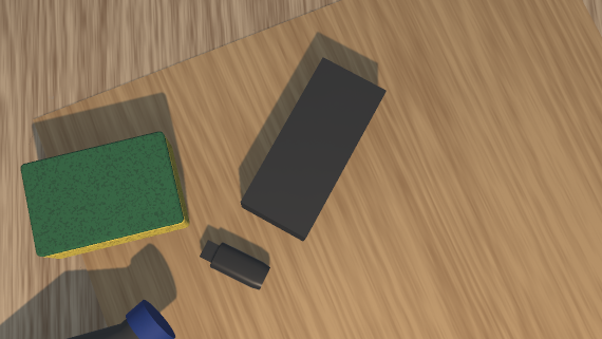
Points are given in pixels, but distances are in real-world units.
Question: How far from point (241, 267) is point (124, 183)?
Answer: about 9.0 centimetres

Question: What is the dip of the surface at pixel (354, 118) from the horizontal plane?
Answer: about 0°

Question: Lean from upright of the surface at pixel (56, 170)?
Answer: about 90°

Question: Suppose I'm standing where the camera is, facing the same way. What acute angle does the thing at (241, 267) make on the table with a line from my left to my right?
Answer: about 25°

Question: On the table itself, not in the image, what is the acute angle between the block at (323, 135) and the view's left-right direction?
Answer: about 62°

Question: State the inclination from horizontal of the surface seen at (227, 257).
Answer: about 2°

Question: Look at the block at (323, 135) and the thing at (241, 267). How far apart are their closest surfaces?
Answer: about 2.5 centimetres

